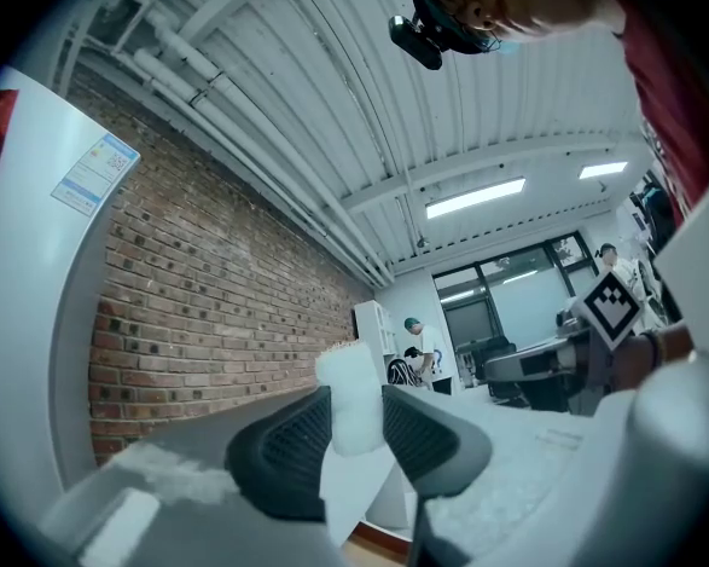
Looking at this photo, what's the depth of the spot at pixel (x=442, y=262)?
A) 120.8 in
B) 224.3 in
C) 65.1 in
A

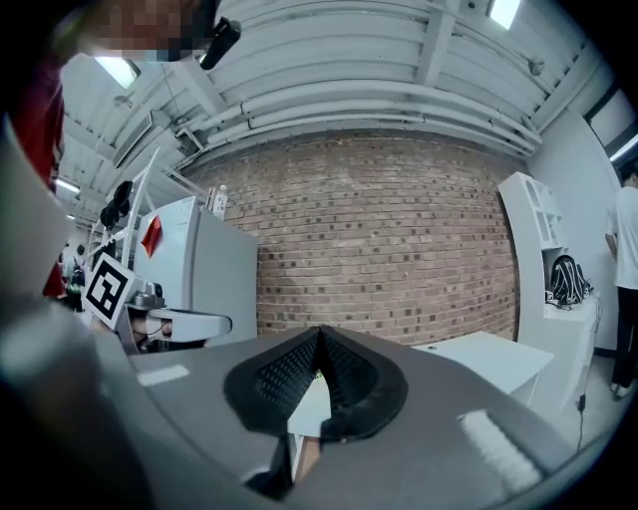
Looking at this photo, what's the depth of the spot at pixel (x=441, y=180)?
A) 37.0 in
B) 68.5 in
A

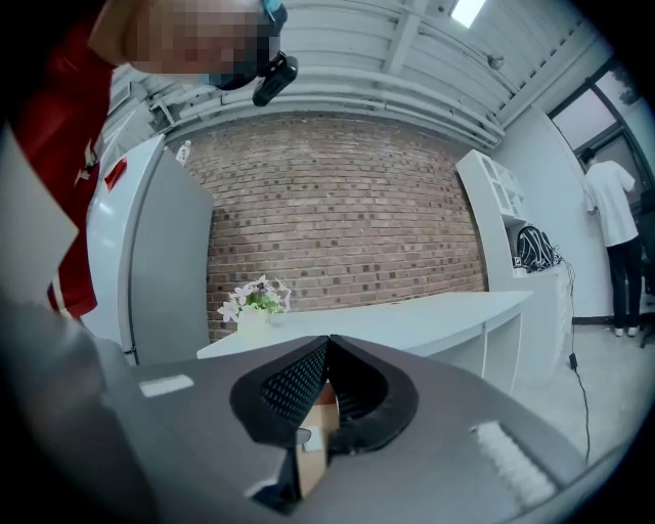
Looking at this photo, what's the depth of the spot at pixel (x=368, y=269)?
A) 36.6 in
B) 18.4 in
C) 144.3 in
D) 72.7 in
A

